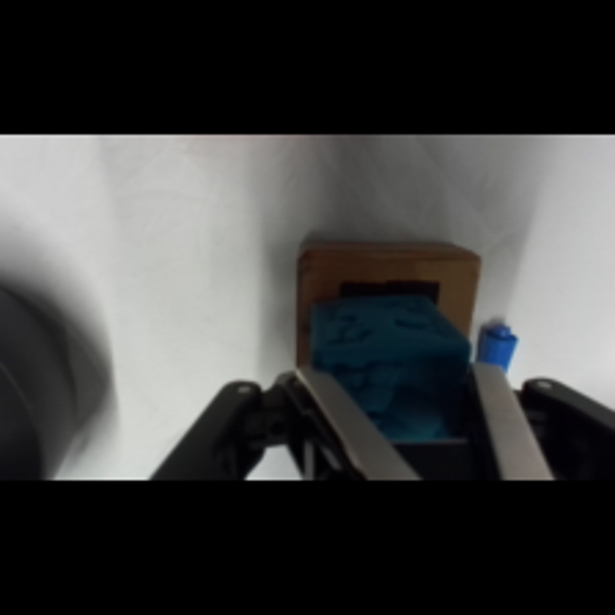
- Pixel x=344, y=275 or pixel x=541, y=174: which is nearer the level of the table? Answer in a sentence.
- It's pixel x=541, y=174.
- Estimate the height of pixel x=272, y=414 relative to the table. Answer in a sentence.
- Its height is 3.9 inches.
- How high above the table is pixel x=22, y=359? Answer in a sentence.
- It's 1.9 inches up.
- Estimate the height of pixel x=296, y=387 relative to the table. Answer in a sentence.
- Its height is 3.7 inches.
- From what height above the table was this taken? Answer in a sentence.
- The camera is at 7.6 inches.
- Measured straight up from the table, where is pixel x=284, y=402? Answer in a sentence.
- Its height is 3.8 inches.
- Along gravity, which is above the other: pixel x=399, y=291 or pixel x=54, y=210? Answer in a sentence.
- Pixel x=399, y=291 is higher.
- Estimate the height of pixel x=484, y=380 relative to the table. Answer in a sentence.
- Its height is 4.0 inches.
